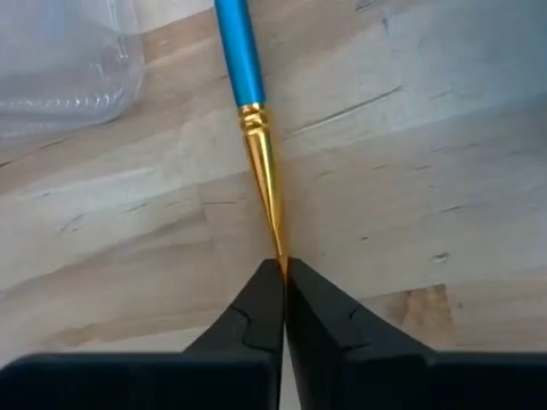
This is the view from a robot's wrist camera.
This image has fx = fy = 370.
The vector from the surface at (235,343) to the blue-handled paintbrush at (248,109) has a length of 5.9 centimeters.
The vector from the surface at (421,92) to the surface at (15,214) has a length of 12.9 centimeters.
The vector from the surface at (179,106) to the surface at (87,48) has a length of 3.3 centimeters.
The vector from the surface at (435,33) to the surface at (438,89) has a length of 1.3 centimeters.
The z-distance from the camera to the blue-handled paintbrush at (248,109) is 9.5 centimeters.
